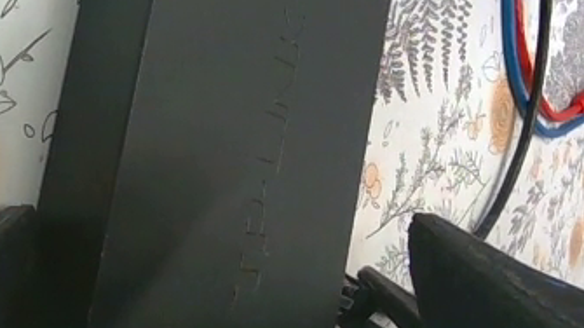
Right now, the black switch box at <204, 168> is 0.6 inches from the gripper tips.
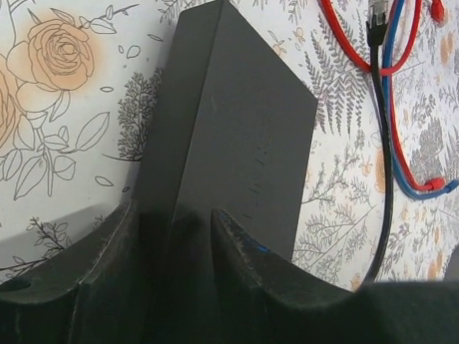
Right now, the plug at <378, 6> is 12.6 inches from the gripper tips.
